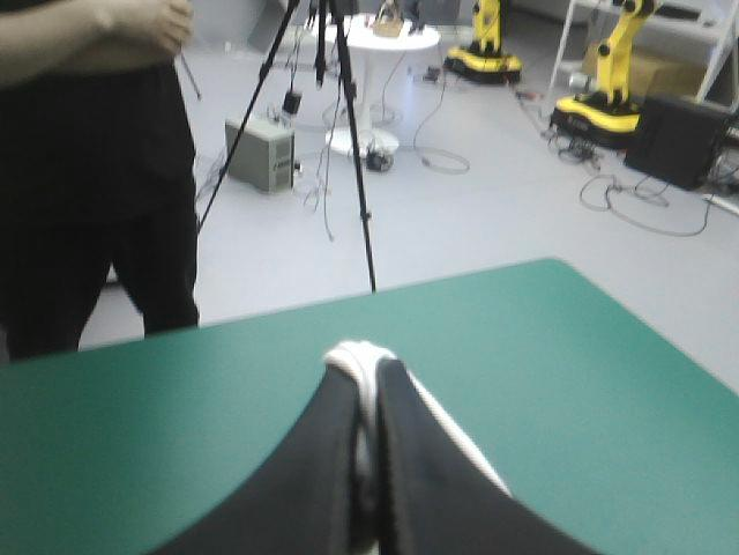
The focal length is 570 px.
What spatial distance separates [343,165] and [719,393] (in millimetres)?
2192

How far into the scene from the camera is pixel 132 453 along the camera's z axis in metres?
0.681

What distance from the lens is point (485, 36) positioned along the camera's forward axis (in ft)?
13.003

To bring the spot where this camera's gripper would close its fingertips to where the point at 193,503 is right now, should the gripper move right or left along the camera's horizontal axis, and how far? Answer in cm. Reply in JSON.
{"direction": "left", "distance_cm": 18.9}

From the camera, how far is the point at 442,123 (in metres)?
3.535

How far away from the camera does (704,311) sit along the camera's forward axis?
2153mm

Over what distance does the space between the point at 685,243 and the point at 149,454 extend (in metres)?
2.547

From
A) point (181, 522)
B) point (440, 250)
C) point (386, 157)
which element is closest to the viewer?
point (181, 522)

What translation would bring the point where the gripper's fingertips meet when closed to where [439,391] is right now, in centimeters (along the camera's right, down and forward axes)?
(10.4, 17.0, 68.9)

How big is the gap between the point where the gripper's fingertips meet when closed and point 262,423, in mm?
658

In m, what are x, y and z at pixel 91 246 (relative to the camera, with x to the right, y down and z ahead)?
(-0.508, -0.004, 1.072)

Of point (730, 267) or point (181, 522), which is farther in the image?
point (730, 267)

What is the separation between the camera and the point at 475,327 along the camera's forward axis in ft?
3.073

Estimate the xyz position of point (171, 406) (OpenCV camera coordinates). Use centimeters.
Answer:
(-25.1, 20.4, 74.6)

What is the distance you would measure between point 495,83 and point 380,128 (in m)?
1.220

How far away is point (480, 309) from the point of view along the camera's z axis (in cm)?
98.1

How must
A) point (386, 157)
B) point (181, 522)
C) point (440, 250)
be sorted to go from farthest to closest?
point (386, 157), point (440, 250), point (181, 522)

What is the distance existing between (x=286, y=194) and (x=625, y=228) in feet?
5.090

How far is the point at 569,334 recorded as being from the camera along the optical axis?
0.943 metres

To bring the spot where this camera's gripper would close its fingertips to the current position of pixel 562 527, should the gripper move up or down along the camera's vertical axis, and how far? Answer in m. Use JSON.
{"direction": "down", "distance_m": 0.281}

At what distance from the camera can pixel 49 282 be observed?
105.4 cm

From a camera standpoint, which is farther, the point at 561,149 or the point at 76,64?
the point at 561,149

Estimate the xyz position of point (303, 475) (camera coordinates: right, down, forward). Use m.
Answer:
(-0.008, 0.030, 0.075)

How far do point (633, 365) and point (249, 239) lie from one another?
1.599 m

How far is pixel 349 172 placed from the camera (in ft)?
9.156

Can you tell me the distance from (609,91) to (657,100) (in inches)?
17.92

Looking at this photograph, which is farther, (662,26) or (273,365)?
(662,26)
